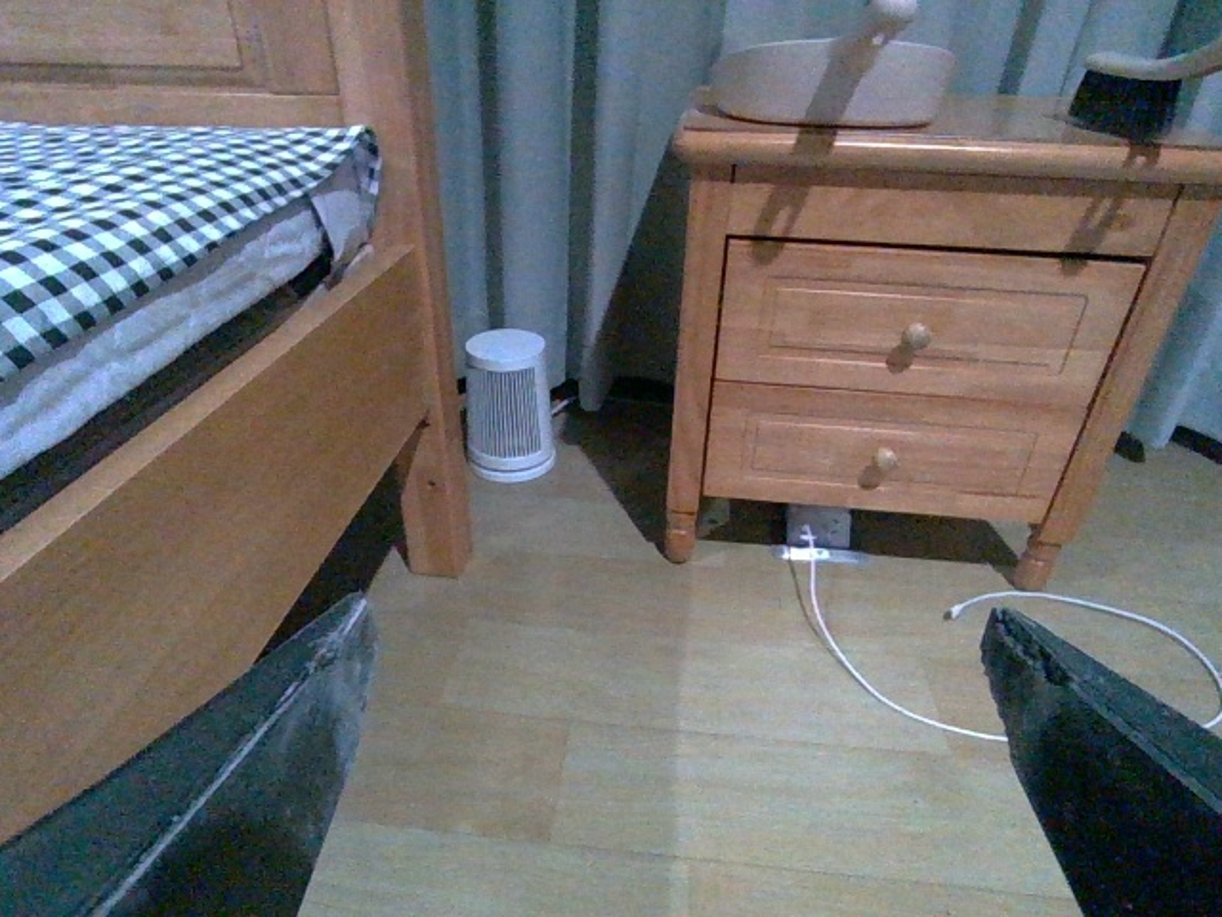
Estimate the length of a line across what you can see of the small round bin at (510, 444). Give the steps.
Real size ≈ 21.1 cm
Edge pixels: (507, 329), (512, 481)
Size in the image = √((512 − 507)² + (481 − 329)²) = 152 px
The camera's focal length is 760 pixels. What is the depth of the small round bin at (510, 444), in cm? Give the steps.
Depth = focal length × real size / size in the image = 760 × 21.1 / 152 = 105.5 cm
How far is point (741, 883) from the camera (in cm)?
61.5
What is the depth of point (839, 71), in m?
0.635
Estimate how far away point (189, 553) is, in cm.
37.6
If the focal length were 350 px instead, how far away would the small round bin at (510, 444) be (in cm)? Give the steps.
Depth = focal length × real size / size in the image = 350 × 21.1 / 152 = 48.6 cm
